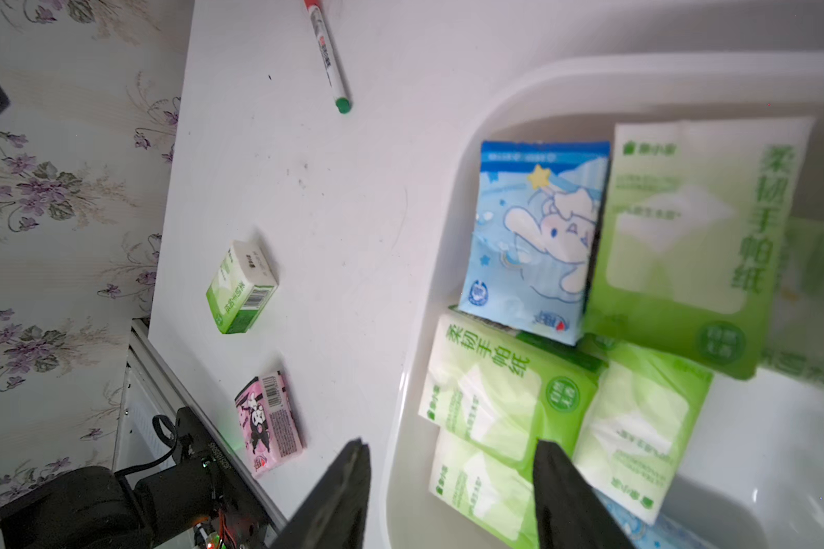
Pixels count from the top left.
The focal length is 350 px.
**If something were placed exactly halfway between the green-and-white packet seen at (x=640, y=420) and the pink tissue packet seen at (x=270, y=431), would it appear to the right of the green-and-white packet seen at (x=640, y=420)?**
no

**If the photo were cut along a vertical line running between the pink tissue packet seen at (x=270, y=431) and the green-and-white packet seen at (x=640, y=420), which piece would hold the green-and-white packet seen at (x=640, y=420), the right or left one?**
right

